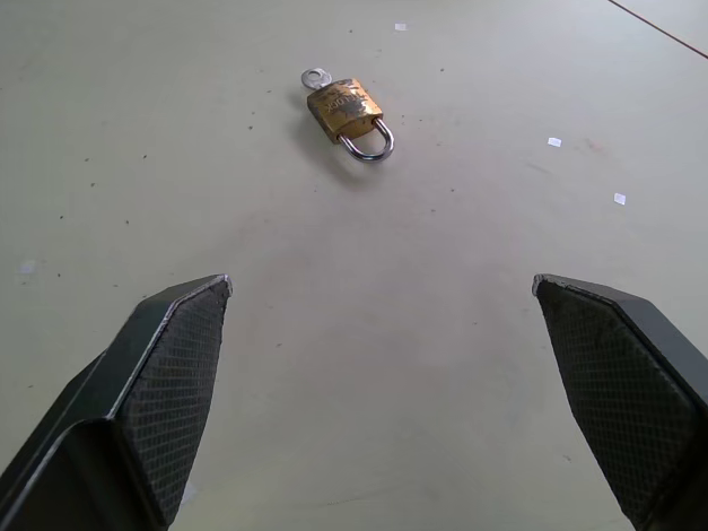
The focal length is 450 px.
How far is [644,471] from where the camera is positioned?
66mm

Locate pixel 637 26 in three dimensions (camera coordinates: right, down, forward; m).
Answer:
(0.143, -0.121, 0.224)

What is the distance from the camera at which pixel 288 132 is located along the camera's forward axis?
0.18m

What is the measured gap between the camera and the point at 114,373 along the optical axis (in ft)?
0.20

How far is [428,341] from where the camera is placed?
0.444 feet

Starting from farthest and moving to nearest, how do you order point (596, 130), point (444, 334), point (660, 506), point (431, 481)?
point (596, 130) → point (444, 334) → point (431, 481) → point (660, 506)

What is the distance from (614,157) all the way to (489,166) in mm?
54

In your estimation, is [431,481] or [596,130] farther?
[596,130]

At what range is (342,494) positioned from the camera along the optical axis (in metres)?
0.11

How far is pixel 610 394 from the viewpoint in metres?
0.07

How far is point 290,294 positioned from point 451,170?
3.32 inches

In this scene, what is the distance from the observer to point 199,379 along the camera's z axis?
8.0cm

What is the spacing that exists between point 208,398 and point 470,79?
181mm

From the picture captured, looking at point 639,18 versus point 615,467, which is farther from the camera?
point 639,18

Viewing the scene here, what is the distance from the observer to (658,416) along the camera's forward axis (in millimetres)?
63

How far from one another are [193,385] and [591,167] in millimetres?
175

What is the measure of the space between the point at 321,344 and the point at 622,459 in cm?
8.3

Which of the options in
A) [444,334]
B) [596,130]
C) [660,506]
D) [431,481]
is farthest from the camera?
[596,130]

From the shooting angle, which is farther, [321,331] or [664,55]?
[664,55]

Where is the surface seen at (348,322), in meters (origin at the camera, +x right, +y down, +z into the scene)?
(-0.002, 0.018, 0.141)

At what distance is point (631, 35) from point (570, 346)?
21.0 cm

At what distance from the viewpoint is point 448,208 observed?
6.74 inches

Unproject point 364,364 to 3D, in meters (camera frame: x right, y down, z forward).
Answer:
(0.003, 0.029, 0.131)
